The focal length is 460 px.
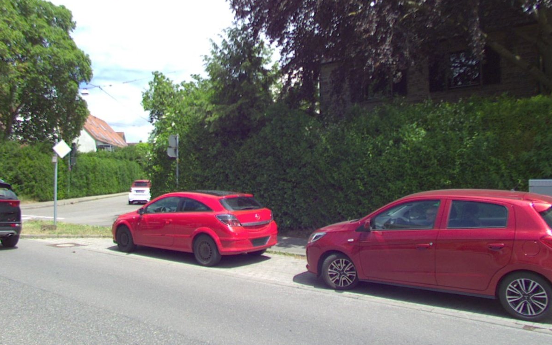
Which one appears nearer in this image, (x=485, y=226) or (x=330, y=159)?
(x=485, y=226)

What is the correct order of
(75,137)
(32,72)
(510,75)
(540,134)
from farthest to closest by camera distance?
(75,137), (32,72), (510,75), (540,134)

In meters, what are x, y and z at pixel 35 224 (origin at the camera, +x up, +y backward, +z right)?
(-1.07, -9.33, -5.07)

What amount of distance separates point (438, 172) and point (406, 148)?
904 millimetres

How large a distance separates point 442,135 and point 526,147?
1.63 metres

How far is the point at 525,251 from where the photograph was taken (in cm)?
568

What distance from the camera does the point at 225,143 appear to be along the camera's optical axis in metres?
14.4

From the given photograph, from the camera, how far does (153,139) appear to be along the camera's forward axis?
54.6 feet

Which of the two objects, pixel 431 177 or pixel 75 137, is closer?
pixel 431 177

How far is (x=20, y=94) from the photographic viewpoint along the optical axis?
3025cm

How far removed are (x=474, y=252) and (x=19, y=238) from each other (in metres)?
8.29

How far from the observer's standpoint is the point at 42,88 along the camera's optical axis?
29.7 meters

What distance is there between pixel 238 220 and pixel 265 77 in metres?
6.72

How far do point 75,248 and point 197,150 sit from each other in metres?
5.07

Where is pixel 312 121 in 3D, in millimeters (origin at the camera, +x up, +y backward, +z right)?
(1372, -13022, 985)

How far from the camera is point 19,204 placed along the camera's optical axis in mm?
9078

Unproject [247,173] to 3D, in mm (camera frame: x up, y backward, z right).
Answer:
(-27, -13685, -865)

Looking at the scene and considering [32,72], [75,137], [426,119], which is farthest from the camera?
[75,137]

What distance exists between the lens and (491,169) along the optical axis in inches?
392

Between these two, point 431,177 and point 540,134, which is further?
point 431,177

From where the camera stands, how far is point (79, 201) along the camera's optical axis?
117 ft

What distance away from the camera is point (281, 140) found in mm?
13047

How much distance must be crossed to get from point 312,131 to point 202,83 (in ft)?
22.0
